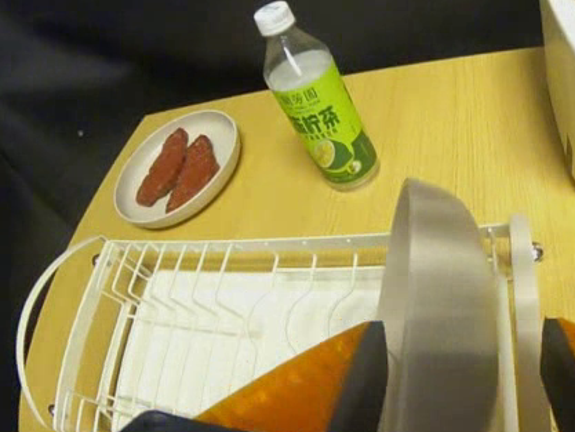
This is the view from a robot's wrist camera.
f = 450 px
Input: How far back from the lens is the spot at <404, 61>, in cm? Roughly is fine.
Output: The depth is 57 cm.
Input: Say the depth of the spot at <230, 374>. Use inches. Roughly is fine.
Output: Somewhere near 15 in.
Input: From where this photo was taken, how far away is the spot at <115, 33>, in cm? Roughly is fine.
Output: Its depth is about 65 cm.
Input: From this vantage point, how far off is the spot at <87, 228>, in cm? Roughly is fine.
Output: 63 cm.
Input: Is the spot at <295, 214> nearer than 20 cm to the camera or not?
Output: No
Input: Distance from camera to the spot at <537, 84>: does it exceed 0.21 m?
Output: Yes
